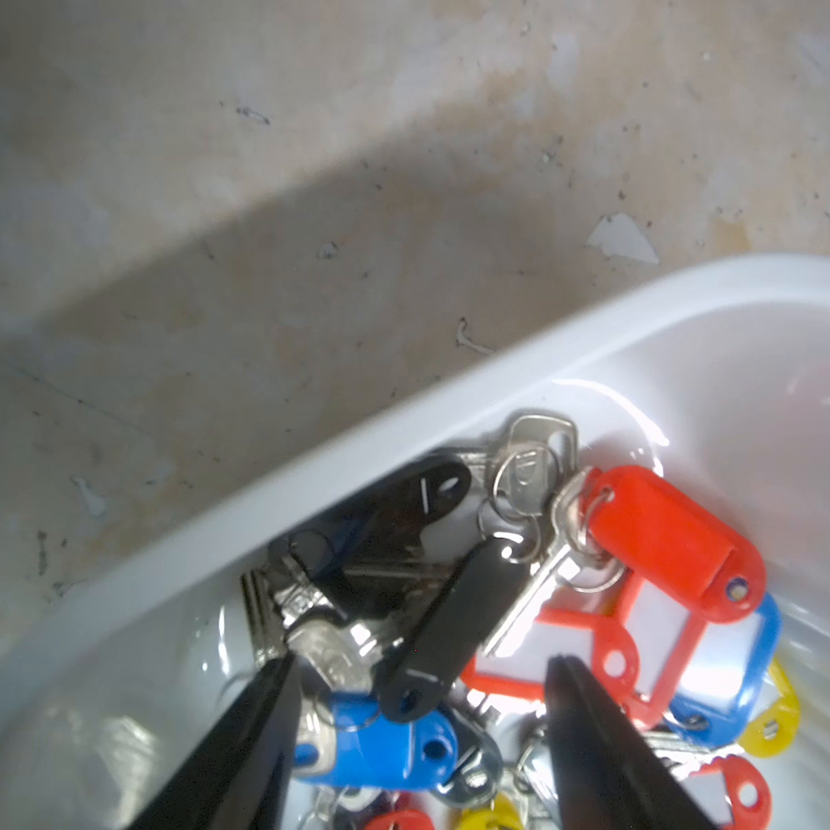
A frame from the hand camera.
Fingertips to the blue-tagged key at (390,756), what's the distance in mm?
39
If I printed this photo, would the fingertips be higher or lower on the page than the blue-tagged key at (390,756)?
higher
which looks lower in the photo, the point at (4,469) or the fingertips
the fingertips
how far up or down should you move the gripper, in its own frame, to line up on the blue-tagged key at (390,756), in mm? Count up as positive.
-36
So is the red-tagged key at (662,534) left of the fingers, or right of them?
right
